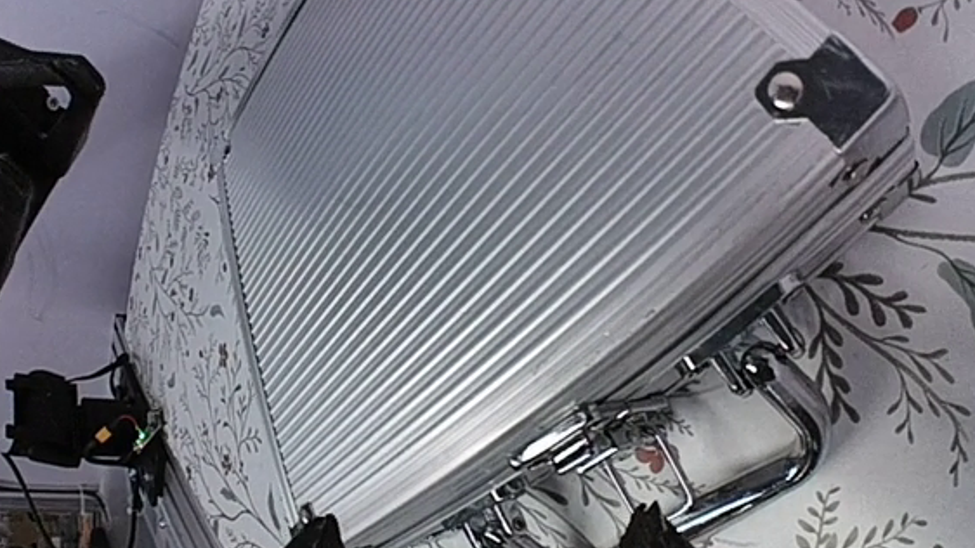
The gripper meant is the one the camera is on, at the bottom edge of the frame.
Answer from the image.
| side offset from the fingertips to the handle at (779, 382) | Right: 6.5 cm |
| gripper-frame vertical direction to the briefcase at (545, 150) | Up |
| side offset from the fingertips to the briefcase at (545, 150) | Right: 1.3 cm |
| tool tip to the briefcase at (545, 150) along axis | 5.7 cm |
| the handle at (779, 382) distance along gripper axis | 2.8 cm |
